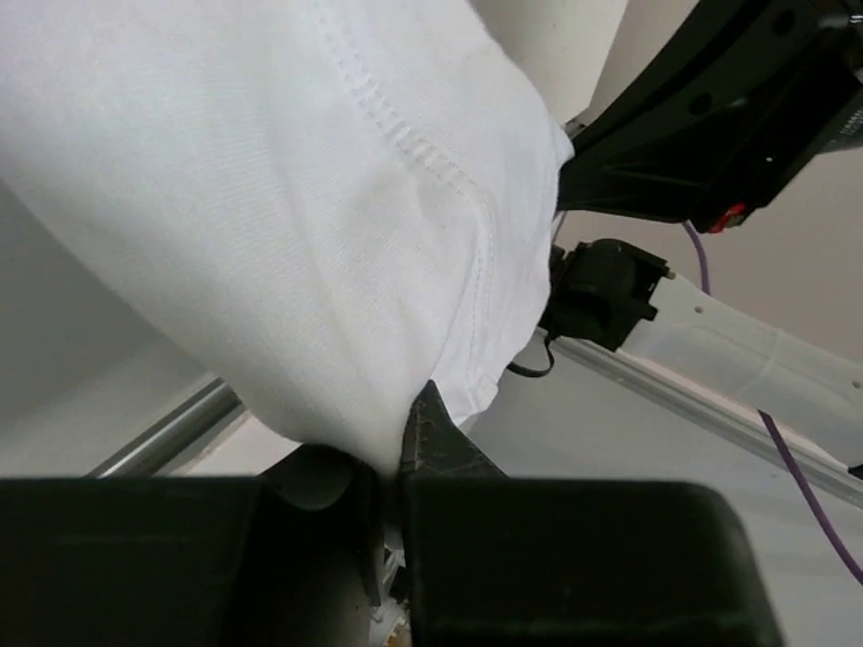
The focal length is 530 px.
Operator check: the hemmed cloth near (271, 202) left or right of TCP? Left
